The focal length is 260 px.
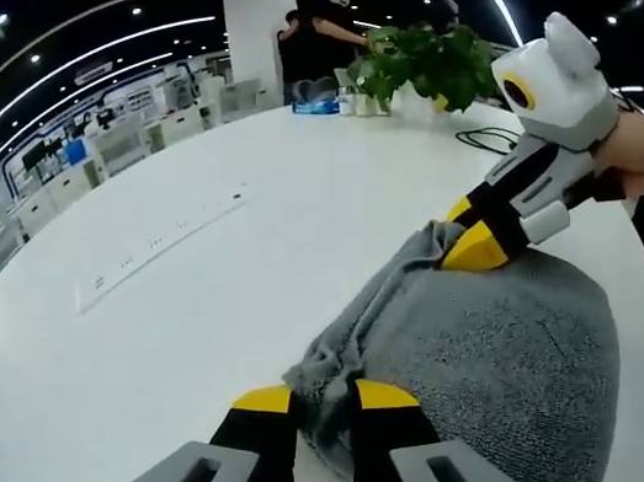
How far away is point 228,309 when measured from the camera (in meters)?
0.18

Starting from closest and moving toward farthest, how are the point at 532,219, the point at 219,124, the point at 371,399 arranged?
the point at 371,399 < the point at 532,219 < the point at 219,124

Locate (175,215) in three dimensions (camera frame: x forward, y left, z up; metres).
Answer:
(0.309, 0.195, 0.037)

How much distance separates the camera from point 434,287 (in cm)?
15.1

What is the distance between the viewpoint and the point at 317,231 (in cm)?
24.6

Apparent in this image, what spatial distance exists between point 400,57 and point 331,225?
19.43 inches

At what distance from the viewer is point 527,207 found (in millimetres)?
123

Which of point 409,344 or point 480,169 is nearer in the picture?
point 409,344

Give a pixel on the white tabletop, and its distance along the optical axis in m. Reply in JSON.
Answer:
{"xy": [196, 287], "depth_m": 0.200}

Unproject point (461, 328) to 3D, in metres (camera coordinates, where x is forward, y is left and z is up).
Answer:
(0.121, -0.075, -0.046)

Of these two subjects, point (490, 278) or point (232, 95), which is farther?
point (232, 95)

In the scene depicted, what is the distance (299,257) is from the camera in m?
0.22

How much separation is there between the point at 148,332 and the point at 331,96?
2.470 ft

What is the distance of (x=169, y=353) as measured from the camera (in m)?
0.15

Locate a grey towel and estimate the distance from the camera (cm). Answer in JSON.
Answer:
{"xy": [491, 348], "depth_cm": 10.6}

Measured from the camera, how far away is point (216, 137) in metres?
0.66

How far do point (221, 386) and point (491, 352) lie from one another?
0.508ft

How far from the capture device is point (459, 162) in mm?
380
